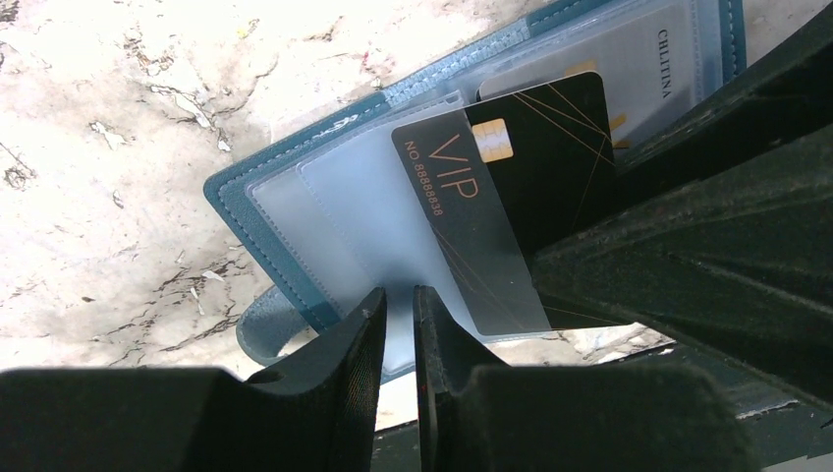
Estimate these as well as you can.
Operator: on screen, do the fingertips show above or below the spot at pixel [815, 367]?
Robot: above
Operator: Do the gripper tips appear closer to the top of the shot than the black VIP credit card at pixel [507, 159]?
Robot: no
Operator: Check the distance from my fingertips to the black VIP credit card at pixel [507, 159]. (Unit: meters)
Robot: 0.061 meters
